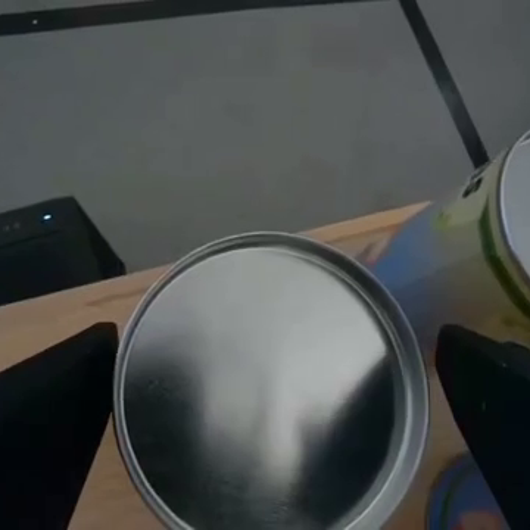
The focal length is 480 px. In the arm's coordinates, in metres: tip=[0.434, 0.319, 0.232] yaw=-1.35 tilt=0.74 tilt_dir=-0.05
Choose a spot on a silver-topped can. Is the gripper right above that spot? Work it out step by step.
Silver-topped can: at (271, 379)
Spot straight below the gripper: (284, 355)
Gap right in the picture ≈ -0.003 m
Gap up in the picture ≈ -0.005 m
Picture right, in the arm's axes = (cos(yaw), sin(yaw)) = (cos(-1.35), sin(-1.35)) = (0.219, -0.976)
Picture up, in the arm's axes = (-sin(yaw), cos(yaw)) = (0.976, 0.219)
Move = gap right × picture right + gap up × picture up = -0.003 × (0.219, -0.976) + (-0.005) × (0.976, 0.219) = (-0.006, 0.002) m
Target = tip + move = (0.434, 0.319) + (-0.006, 0.002) = (0.428, 0.321) m
Distance to move = √((-0.006)² + 0.002²) = 0.006 m
Lined up (within 0.02 m)? 0.006 < 0.02, so yes
